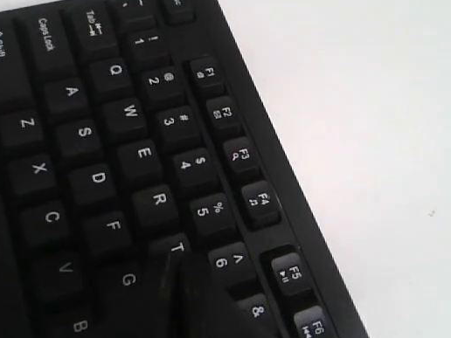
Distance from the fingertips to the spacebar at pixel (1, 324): 5.7 cm.
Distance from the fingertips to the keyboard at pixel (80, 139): 7.3 cm.
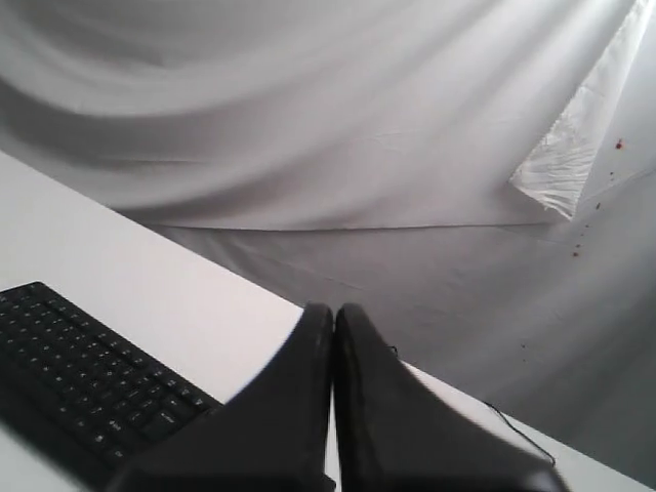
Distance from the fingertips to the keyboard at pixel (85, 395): 43.8 cm.
